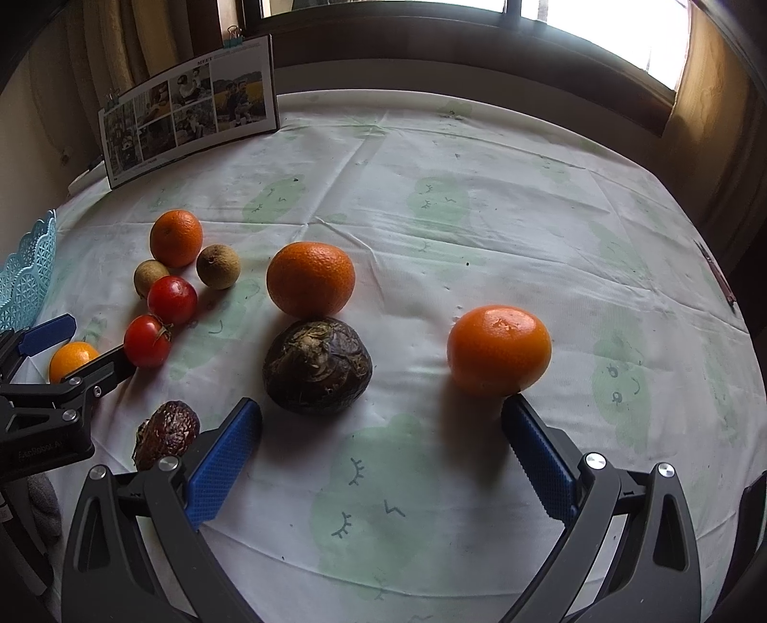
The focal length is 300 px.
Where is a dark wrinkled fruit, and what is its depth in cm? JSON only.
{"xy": [318, 366], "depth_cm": 10.0}
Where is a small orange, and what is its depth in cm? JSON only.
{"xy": [499, 347], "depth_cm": 9.5}
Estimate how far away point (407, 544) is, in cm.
8.1
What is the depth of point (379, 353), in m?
0.127
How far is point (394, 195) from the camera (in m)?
0.198
